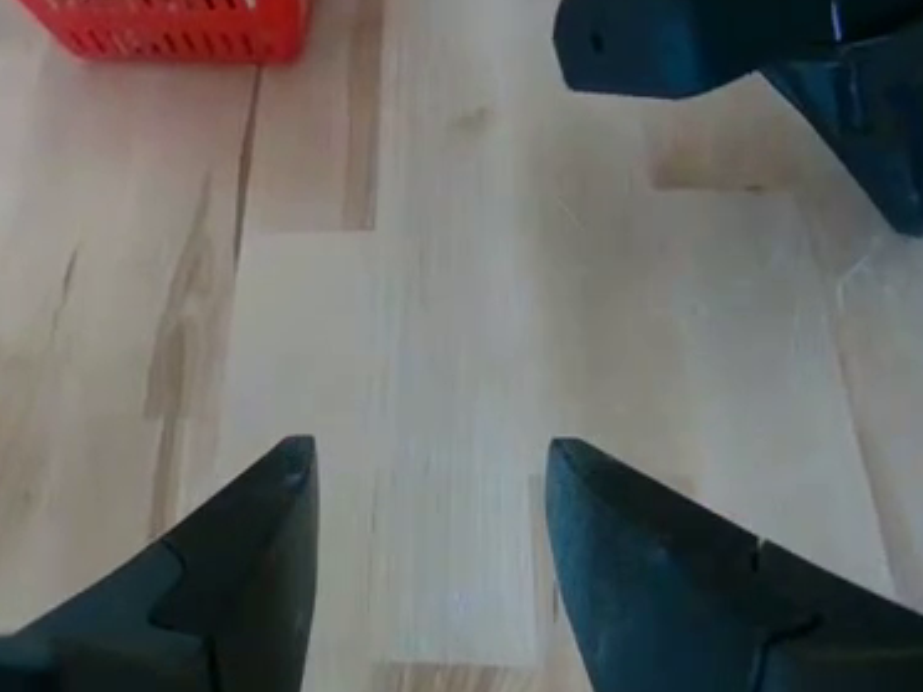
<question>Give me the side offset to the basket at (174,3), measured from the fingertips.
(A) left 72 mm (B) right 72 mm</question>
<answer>A</answer>
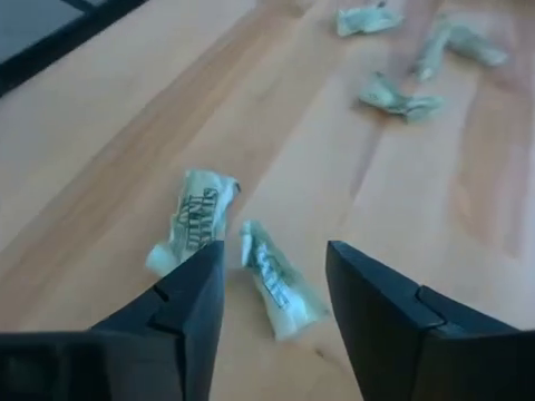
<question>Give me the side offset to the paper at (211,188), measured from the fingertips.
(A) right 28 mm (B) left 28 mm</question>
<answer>B</answer>
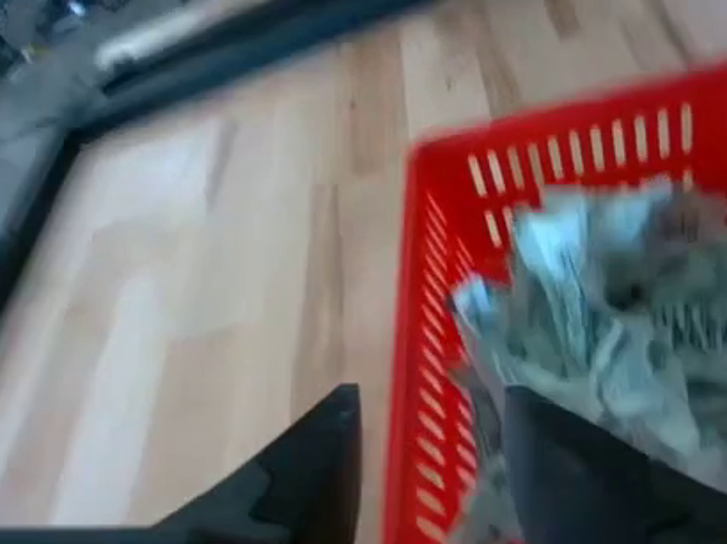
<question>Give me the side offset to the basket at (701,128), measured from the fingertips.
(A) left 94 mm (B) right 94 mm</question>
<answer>B</answer>
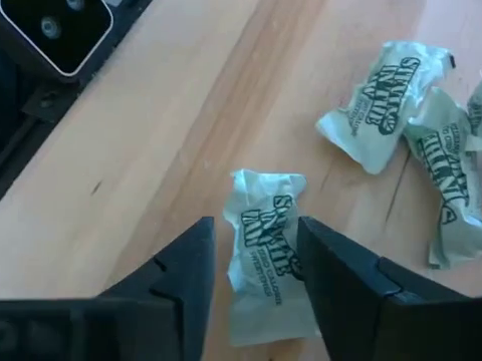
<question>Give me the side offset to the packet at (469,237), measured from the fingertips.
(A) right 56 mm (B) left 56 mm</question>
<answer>A</answer>
